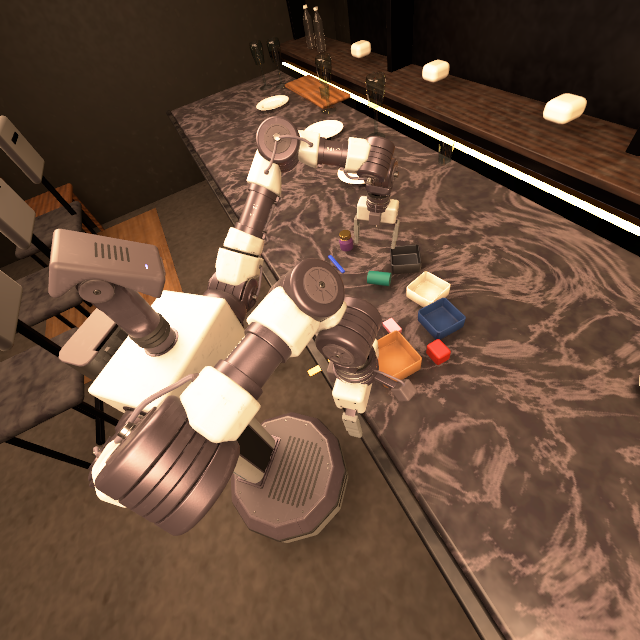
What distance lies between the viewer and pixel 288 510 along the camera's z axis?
1360 mm

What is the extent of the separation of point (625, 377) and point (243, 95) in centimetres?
296.2

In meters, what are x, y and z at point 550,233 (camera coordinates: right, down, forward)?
(0.800, -0.300, 1.134)

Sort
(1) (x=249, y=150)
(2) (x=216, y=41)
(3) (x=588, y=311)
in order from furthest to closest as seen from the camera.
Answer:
(2) (x=216, y=41) → (1) (x=249, y=150) → (3) (x=588, y=311)

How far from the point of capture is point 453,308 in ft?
3.207

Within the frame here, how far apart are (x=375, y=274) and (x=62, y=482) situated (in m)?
2.148

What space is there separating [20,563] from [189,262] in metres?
2.189

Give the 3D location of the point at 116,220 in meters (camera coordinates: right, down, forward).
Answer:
(-2.261, -1.105, 3.629)

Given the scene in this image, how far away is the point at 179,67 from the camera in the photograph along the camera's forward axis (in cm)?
305.1

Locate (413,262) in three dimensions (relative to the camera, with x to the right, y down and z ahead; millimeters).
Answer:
(334, -205, 1165)

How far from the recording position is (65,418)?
2.153 metres

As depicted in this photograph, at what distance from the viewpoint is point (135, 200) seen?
142.74 inches

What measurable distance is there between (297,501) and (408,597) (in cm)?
57.8

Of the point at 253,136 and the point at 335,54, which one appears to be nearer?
the point at 253,136

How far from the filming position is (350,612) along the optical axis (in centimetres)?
132.3

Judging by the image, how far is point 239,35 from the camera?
309.4 centimetres

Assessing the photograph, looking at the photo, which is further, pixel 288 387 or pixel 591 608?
pixel 288 387

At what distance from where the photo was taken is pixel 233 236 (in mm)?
751

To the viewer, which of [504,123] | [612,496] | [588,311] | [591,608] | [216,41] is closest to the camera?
[591,608]

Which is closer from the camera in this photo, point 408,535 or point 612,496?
point 612,496

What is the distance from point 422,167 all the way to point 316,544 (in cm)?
180.0

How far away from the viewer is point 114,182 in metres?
3.423

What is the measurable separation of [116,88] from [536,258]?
3.687m
